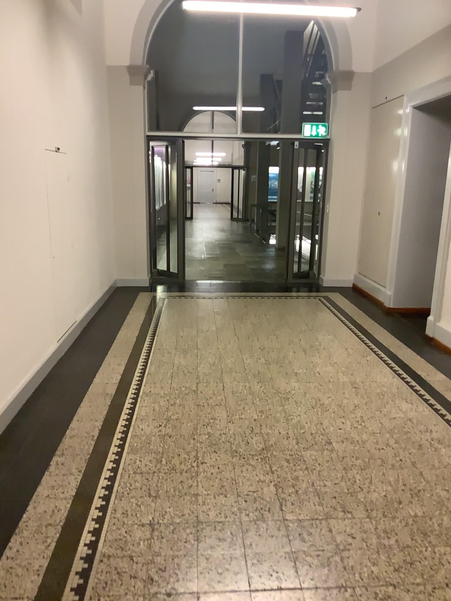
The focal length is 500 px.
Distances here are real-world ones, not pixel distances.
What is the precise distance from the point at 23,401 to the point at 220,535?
6.06 ft

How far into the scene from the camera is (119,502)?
2389 millimetres

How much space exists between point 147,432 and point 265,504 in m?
0.96

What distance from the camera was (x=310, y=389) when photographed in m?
3.73

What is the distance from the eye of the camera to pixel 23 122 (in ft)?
11.2

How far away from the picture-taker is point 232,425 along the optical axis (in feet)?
10.4

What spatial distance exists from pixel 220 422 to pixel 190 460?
0.48 meters

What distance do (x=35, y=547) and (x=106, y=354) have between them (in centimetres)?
237

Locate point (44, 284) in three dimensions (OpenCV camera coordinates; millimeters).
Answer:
(-1397, -76, 3871)

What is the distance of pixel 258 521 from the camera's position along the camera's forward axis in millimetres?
2273

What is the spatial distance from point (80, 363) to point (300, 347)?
1.99 m

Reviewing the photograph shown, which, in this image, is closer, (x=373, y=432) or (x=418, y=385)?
(x=373, y=432)

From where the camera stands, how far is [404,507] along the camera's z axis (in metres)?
2.40

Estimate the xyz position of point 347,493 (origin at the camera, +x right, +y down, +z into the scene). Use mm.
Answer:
(616, 997, 2496)

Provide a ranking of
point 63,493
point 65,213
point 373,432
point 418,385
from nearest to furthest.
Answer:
point 63,493, point 373,432, point 418,385, point 65,213

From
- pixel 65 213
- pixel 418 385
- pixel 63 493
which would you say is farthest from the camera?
pixel 65 213

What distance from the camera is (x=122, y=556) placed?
2.05m

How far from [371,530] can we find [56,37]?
4.28m

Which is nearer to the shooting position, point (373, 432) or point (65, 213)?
point (373, 432)

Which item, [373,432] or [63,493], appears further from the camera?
[373,432]

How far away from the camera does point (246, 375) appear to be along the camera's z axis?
13.0 ft

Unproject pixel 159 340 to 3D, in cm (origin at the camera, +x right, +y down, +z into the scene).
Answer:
(-62, 45, 478)

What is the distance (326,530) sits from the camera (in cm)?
222
